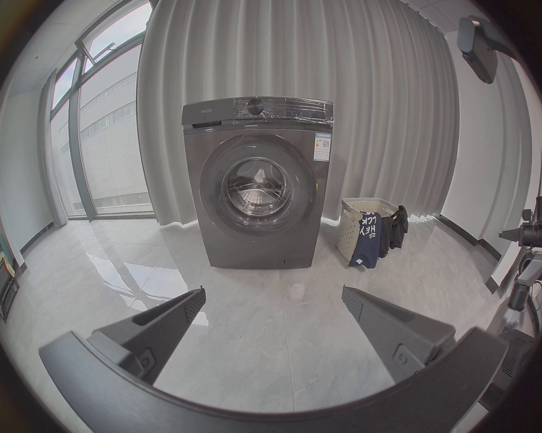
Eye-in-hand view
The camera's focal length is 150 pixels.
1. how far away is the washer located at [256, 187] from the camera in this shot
roughly 613 mm
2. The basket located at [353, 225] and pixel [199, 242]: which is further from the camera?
pixel [199, 242]
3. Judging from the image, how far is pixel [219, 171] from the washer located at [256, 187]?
roughly 168 mm
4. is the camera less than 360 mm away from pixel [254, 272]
no
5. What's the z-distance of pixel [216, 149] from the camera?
roughly 527 mm
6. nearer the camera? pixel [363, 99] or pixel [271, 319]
pixel [271, 319]
